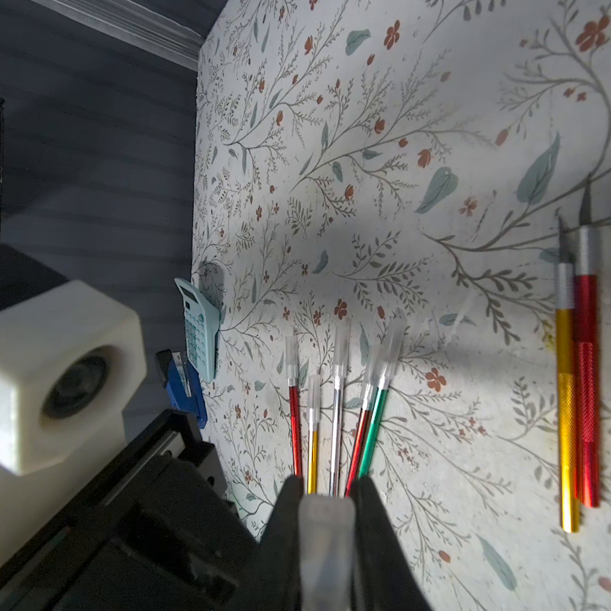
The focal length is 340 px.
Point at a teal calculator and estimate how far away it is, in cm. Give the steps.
Location: (200, 312)
Opposite edges: (195, 286), (211, 381)
Apparent span = √((211 - 195)² + (381 - 286)²) = 96 px
True span ≈ 14.4 cm
Distance from the camera = focal length · true span / apparent span = 340 · 14.4 / 96 = 51.0 cm
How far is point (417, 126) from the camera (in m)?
0.236
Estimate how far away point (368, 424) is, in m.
0.258
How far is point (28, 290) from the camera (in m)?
0.081
